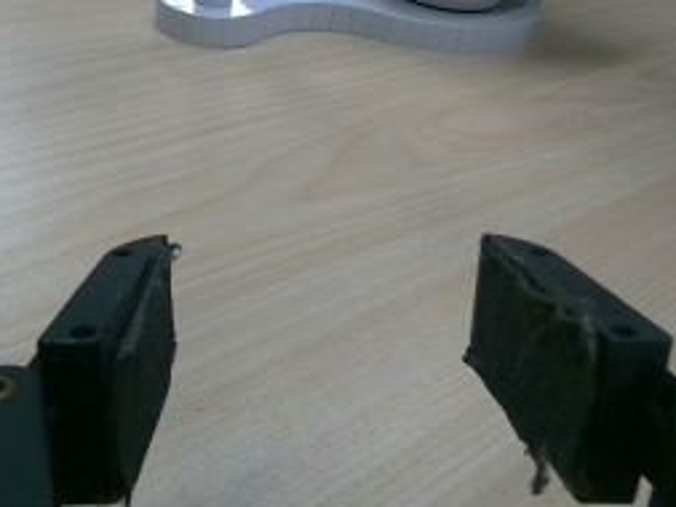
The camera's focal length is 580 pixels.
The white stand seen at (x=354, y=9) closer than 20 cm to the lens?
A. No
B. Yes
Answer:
A.
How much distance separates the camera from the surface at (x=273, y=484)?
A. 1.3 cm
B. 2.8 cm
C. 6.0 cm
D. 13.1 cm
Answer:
D.
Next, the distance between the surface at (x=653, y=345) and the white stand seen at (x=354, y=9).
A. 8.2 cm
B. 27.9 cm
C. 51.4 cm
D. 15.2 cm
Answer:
B.
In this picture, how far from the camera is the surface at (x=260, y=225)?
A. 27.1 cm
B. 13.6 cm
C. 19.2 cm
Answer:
C.
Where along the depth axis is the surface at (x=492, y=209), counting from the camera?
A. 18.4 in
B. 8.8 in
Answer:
B.
